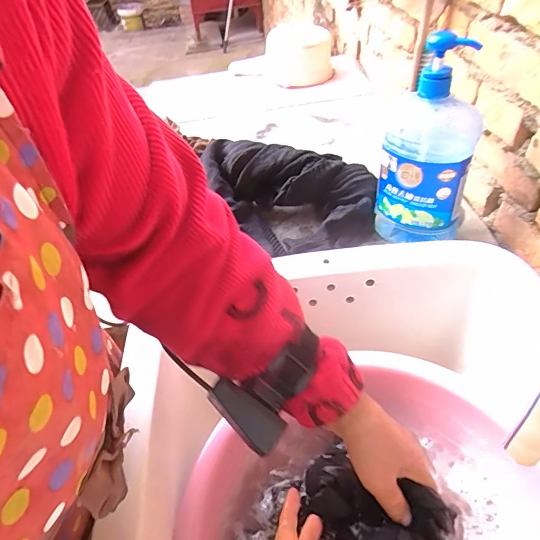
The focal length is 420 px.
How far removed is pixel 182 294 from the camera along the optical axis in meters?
0.31

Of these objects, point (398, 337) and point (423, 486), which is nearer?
point (423, 486)

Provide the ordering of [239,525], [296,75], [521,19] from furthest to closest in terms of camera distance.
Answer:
[296,75] > [521,19] > [239,525]

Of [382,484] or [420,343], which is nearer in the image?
[382,484]

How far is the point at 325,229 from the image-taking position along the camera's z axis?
62.5 centimetres

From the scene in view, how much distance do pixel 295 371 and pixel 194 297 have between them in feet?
0.34

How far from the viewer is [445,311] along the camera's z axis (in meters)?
0.49

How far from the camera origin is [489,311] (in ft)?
1.54

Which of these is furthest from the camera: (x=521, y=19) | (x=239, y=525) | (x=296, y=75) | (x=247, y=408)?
(x=296, y=75)

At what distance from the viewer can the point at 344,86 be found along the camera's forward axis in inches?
46.54

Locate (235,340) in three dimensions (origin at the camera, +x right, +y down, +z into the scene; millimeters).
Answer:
(-27, 56, 325)

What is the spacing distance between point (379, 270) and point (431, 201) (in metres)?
0.13

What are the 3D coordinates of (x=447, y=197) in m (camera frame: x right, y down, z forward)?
(0.227, -0.092, 0.530)

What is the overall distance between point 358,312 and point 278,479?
215 mm

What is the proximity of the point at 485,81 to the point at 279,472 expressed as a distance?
0.59m

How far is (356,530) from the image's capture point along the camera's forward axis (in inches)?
14.75

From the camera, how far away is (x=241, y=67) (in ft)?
4.39

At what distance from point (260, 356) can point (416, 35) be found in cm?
77.3

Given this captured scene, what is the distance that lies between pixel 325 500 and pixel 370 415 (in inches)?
4.27

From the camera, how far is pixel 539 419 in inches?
9.24

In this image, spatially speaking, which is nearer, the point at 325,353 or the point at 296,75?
the point at 325,353

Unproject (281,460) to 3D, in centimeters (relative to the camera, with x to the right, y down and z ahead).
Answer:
(1.3, 20.8, 45.4)

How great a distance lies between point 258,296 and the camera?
0.33 meters
